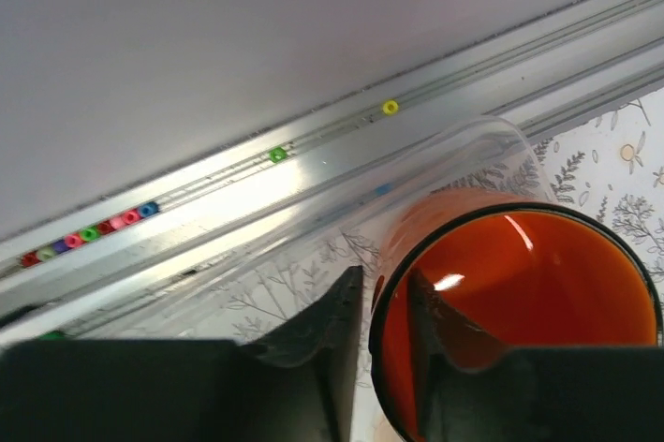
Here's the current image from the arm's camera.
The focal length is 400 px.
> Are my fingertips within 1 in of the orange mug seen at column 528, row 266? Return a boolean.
false
